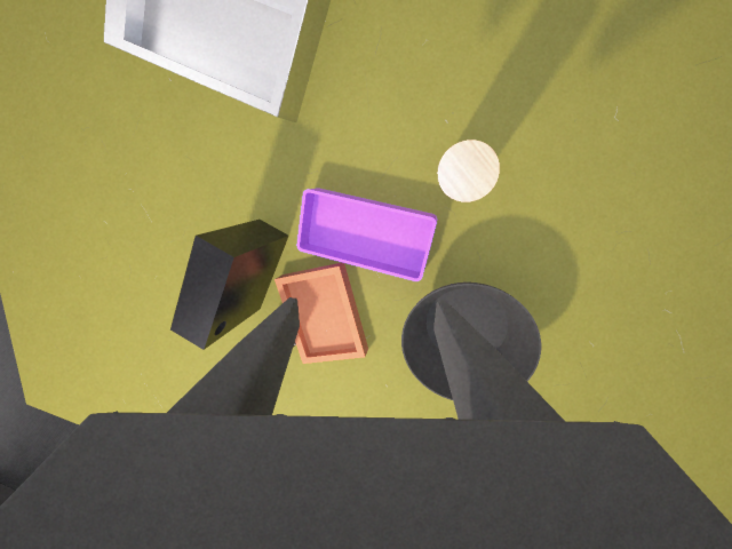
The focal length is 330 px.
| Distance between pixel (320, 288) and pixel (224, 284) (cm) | 9 |
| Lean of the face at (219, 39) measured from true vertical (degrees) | 90 |
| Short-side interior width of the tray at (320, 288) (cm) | 5 |
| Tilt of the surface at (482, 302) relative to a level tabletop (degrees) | 0 |
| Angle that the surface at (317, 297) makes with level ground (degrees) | 0 |
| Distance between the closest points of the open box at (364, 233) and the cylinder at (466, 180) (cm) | 2 |
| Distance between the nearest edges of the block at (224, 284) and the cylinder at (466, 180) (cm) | 14 |
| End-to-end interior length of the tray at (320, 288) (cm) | 7 |
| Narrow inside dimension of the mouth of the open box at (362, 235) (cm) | 4 |
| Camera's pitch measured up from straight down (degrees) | 22 |
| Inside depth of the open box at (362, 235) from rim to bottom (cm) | 2 |
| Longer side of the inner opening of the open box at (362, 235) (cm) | 10 |
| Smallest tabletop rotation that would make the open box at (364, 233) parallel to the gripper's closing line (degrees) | 10 |
